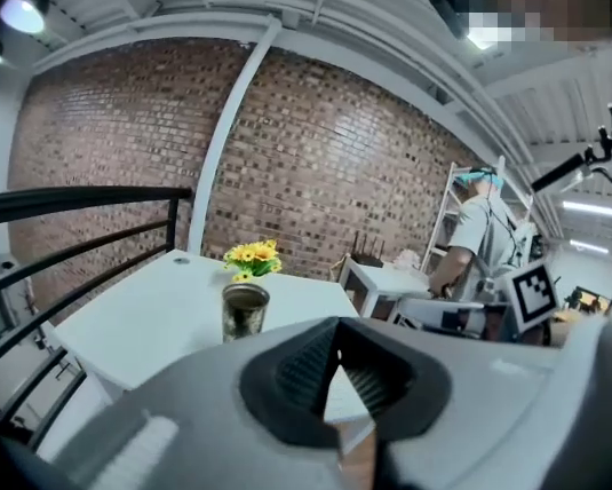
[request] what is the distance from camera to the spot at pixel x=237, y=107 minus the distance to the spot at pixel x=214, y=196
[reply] -0.29 m
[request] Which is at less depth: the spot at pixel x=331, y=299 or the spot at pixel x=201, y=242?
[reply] The spot at pixel x=331, y=299
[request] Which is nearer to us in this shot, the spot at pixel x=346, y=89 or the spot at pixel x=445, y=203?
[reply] The spot at pixel x=346, y=89
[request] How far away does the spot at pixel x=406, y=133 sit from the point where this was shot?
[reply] 1.21 m
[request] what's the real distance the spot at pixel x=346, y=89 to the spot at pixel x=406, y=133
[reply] 0.67 m
